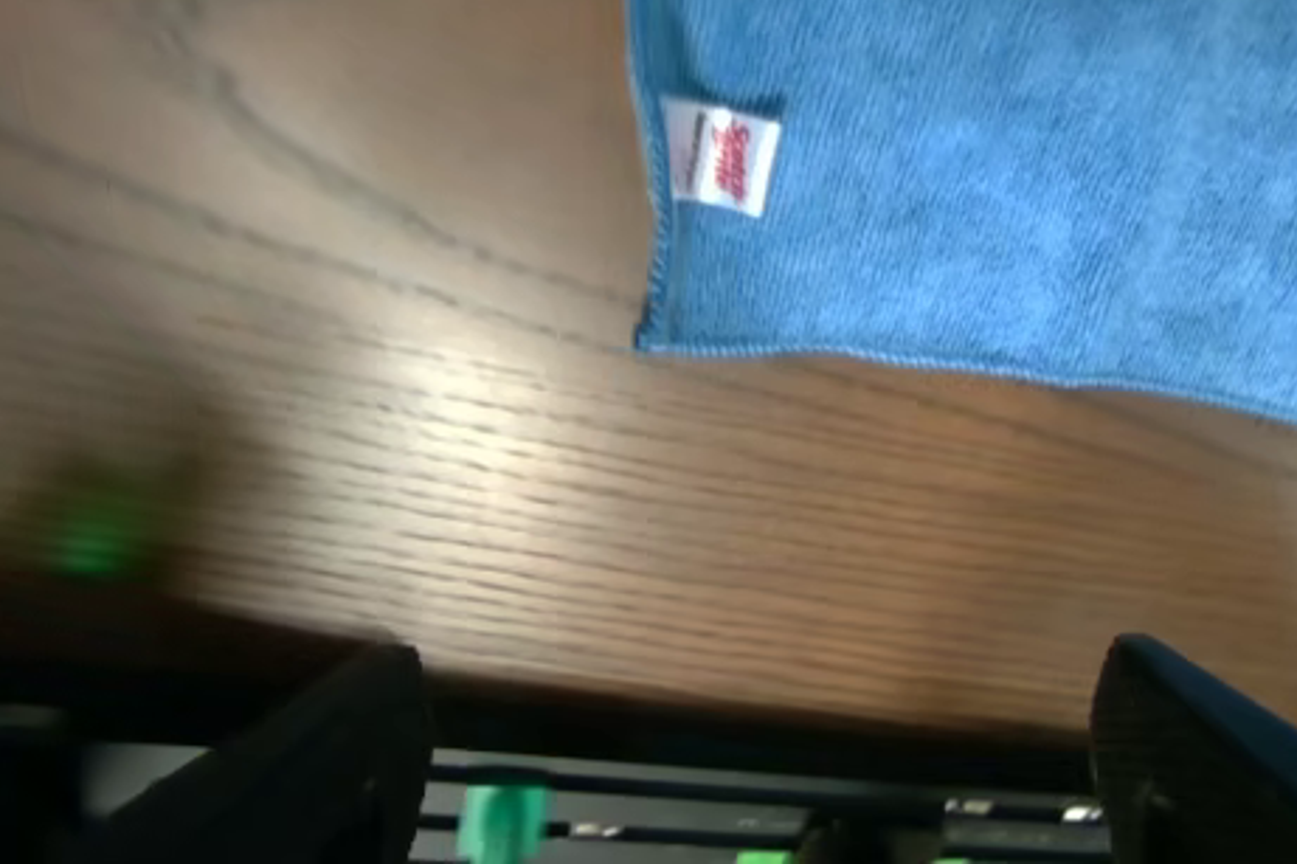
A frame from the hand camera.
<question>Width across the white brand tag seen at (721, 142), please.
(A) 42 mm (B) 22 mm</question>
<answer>(B)</answer>
